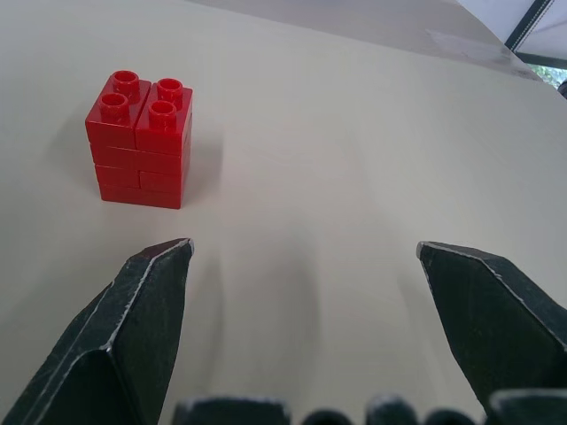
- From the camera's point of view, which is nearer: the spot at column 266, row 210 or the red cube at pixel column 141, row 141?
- the red cube at pixel column 141, row 141
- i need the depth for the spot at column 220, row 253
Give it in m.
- 0.132 m
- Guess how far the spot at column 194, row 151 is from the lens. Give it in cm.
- 16.7 cm
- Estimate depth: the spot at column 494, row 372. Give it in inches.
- 2.7 in
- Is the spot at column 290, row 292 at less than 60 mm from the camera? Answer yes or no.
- no
